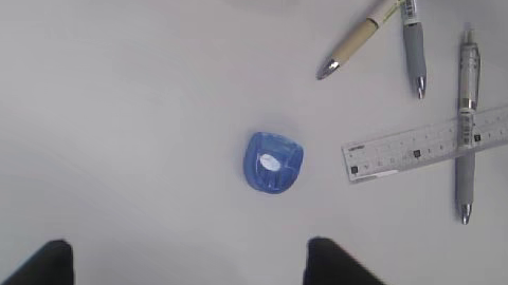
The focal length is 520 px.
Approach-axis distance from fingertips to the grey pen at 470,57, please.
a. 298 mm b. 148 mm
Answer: a.
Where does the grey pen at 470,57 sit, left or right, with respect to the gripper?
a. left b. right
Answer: b.
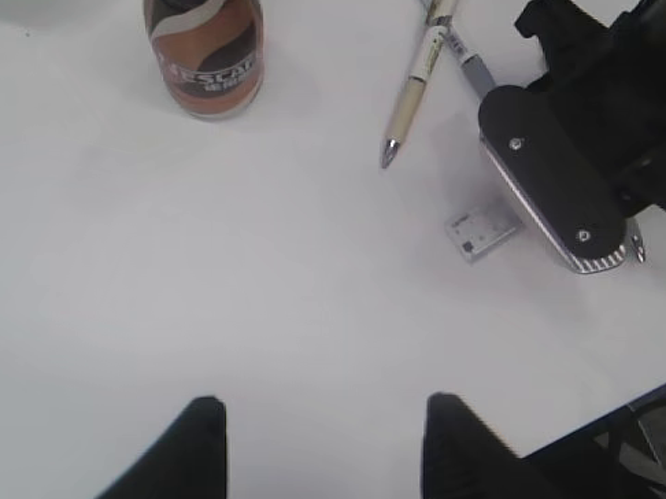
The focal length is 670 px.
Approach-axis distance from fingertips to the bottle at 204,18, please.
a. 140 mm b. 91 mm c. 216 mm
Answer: c.
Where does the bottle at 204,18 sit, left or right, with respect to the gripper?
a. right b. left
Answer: b.
